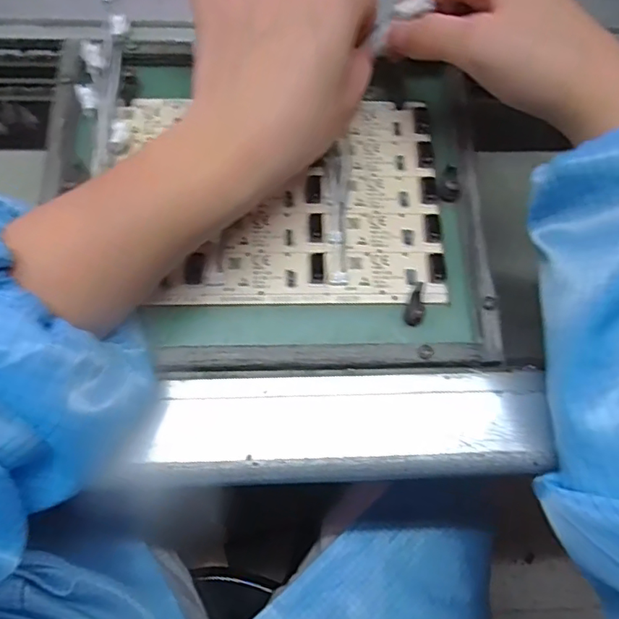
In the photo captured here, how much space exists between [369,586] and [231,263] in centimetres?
28.7

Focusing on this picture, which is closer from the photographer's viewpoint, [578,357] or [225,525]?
[578,357]

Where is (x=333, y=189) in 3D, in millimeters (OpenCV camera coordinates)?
(14, -67, 296)

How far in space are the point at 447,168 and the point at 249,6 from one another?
136mm

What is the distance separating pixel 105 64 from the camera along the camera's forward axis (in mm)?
307

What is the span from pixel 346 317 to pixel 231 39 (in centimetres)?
14.8

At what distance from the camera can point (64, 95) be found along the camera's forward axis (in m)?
0.301

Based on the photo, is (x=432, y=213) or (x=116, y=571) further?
(x=116, y=571)

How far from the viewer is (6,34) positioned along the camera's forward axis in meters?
0.318

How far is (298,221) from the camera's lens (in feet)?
0.962

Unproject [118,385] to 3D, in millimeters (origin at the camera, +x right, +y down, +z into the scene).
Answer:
(-78, 31, 214)

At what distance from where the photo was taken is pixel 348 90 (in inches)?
10.32

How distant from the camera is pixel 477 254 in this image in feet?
0.939

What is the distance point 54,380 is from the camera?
183mm

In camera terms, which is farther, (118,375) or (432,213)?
(432,213)

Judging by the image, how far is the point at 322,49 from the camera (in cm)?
23.3

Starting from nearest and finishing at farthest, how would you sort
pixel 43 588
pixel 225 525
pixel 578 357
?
pixel 578 357, pixel 43 588, pixel 225 525

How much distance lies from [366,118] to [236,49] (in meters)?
0.107

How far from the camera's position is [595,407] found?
0.223m

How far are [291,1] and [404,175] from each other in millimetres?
112

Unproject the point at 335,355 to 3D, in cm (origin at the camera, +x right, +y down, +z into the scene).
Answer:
(1.3, 2.3, 26.0)

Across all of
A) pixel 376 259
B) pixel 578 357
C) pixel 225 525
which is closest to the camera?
pixel 578 357

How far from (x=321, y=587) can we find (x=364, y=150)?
325 mm
